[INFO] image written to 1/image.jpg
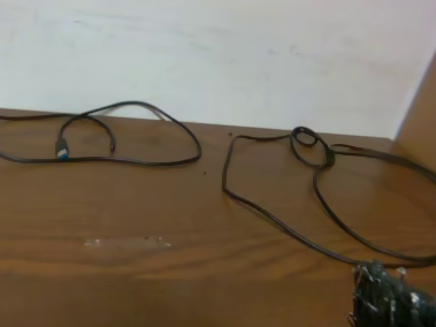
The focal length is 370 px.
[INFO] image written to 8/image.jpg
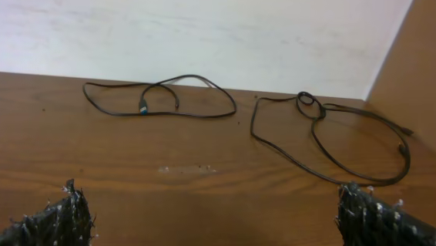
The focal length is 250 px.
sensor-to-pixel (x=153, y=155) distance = 37 centimeters.
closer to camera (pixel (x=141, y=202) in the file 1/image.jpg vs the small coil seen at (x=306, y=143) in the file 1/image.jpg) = Pixel (x=141, y=202) in the file 1/image.jpg.
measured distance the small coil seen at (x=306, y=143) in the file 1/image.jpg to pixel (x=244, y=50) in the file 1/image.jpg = 18 centimeters.
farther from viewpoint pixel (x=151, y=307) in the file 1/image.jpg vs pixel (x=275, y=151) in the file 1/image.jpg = Pixel (x=275, y=151) in the file 1/image.jpg.
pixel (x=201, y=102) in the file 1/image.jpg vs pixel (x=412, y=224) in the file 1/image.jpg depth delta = 14 centimeters.
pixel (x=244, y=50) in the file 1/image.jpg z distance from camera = 60 centimeters.
